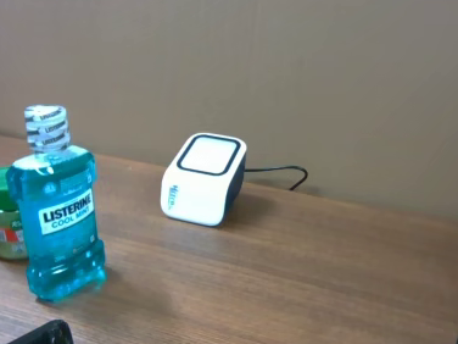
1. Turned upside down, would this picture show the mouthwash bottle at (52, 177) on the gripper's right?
yes
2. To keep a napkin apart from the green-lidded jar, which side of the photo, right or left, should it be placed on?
right
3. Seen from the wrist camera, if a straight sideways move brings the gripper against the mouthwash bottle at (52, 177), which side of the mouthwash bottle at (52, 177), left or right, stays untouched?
left
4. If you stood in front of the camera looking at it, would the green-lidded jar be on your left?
no
